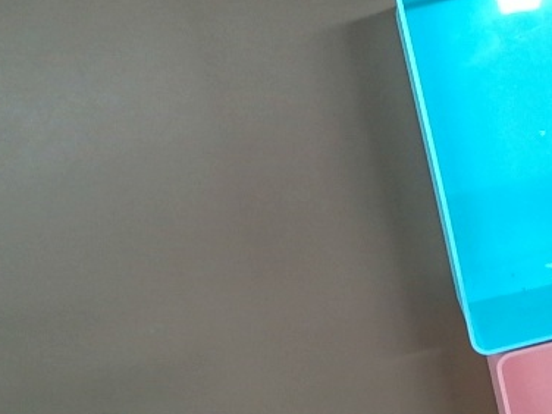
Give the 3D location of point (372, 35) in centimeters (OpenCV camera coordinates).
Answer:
(9.0, -15.9, 52.9)

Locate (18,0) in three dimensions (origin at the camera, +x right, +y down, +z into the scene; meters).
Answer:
(-0.238, -0.192, 0.562)

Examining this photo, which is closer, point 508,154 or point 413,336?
point 508,154

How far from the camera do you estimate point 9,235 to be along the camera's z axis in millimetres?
595

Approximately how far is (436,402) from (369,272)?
0.518 feet

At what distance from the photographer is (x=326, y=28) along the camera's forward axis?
533 millimetres

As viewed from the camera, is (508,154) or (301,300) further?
(301,300)

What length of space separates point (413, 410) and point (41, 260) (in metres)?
0.409

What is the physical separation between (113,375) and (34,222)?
0.574 feet

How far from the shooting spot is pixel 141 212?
577mm

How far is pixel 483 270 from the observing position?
0.547 m

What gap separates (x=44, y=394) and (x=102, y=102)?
310 mm

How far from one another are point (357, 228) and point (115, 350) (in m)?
0.280

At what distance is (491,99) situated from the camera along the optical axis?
523 mm

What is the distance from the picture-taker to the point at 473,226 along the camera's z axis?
54.2cm

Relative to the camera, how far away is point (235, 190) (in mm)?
564

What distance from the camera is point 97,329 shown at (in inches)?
23.58

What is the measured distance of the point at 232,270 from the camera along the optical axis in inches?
22.64

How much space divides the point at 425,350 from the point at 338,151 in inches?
8.67

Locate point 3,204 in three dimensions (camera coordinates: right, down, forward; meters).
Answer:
(-0.267, -0.002, 0.591)

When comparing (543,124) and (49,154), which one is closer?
(543,124)
